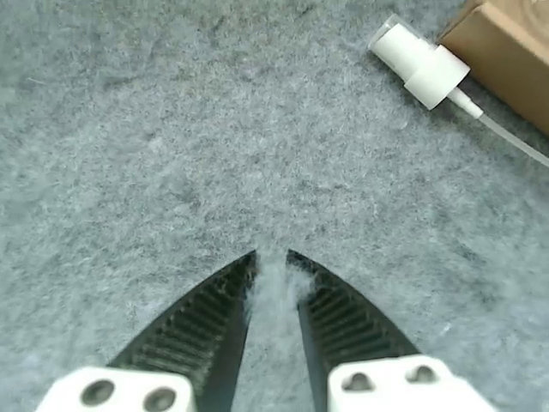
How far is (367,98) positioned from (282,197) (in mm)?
61

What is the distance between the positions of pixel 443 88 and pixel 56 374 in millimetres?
212

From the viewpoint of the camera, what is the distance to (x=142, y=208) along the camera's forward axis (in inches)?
7.01

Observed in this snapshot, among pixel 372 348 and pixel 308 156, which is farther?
pixel 308 156

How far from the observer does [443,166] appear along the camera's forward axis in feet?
0.597

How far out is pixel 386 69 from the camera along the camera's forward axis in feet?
0.592

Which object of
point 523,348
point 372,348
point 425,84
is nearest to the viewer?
point 372,348

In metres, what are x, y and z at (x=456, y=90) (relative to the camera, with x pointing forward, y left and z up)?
(0.168, -0.079, 0.049)

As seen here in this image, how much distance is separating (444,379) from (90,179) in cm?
16.1

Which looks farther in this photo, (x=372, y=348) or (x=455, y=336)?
(x=455, y=336)

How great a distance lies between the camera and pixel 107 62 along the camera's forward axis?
6.95 inches

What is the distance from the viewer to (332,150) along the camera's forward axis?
7.11 inches

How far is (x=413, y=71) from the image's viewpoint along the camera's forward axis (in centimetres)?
16.5

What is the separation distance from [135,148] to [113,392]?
0.414ft

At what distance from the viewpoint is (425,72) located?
0.163 meters

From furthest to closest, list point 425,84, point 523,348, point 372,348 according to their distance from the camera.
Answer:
point 523,348 → point 425,84 → point 372,348

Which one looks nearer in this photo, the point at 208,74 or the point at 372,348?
the point at 372,348

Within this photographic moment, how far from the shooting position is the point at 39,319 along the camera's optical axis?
0.177m

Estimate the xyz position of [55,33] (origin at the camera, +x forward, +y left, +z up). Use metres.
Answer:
(0.176, 0.099, 0.078)

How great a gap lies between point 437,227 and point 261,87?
0.105m

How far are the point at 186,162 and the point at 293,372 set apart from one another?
0.360ft

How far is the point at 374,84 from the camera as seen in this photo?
0.180 meters

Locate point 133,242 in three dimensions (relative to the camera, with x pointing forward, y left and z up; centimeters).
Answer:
(17.8, 6.5, -1.7)
